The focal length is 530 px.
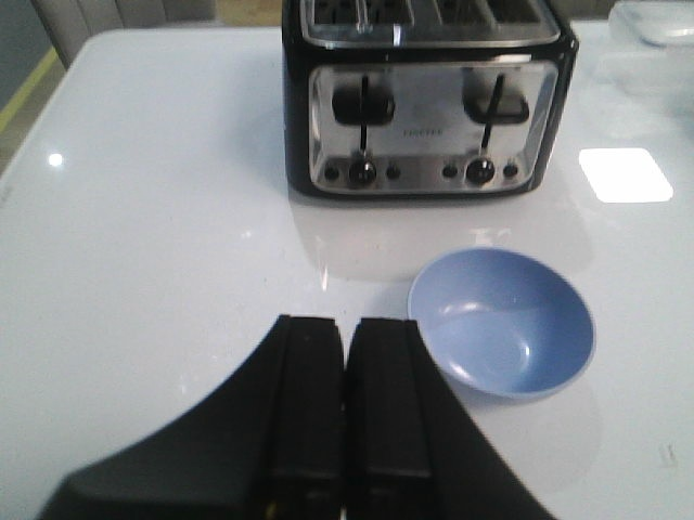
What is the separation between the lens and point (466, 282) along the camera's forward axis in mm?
445

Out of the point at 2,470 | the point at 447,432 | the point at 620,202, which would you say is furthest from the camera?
the point at 620,202

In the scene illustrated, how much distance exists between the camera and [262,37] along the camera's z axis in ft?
2.66

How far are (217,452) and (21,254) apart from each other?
1.704 feet

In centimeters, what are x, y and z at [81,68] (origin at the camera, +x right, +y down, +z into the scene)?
(-36.6, -23.0, 73.7)

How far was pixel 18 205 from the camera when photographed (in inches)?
21.55

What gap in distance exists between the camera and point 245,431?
7.5 centimetres

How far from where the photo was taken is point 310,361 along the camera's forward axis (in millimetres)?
99

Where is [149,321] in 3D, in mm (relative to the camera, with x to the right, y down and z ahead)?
(-168, 72, 450)

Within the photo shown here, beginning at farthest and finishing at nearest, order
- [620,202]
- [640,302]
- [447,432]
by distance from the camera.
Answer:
[620,202] → [640,302] → [447,432]

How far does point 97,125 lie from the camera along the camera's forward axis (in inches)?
25.39

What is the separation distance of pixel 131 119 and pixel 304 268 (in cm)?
32.7

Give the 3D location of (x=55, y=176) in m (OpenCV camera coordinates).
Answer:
(-0.316, -0.065, 0.579)

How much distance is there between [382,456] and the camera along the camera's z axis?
7.5 cm

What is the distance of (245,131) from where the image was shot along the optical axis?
640 millimetres

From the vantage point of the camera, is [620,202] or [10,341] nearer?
[10,341]

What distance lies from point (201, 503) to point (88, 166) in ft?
1.99

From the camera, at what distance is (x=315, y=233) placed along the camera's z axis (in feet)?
1.72

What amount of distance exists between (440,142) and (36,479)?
414 millimetres

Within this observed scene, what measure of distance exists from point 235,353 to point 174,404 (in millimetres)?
58

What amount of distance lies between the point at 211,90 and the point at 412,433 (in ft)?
2.26

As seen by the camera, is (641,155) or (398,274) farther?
(641,155)

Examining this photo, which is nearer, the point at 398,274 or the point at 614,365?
the point at 614,365
